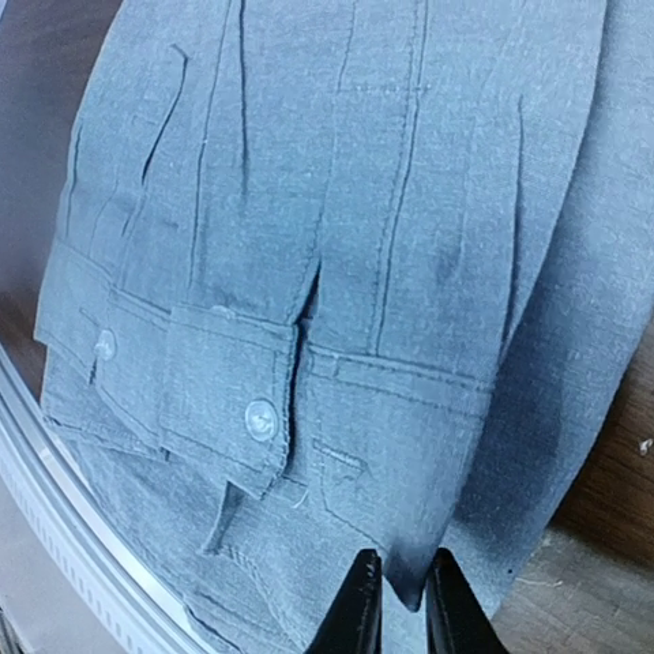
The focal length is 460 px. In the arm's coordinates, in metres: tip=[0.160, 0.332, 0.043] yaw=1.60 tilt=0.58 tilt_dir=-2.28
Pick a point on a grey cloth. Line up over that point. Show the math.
Grey cloth: pixel (367, 241)
Spot straight below the gripper: (404, 571)
Gap right in the picture ≈ -0.017 m
Gap up in the picture ≈ 0.075 m
Picture right, in the arm's axes = (cos(yaw), sin(yaw)) = (cos(1.60), sin(1.60)) = (-0.029, 1.000)
Picture up, in the arm's axes = (-sin(yaw), cos(yaw)) = (-1.000, -0.029)
Move = gap right × picture right + gap up × picture up = -0.017 × (-0.029, 1.000) + 0.075 × (-1.000, -0.029) = (-0.075, -0.019) m
Target = tip + move = (0.160, 0.332) + (-0.075, -0.019) = (0.085, 0.313) m
Distance to move = √((-0.075)² + (-0.019)²) = 0.077 m
Lined up to begin with (within 0.02 m)? 0.077 ≥ 0.02, so no
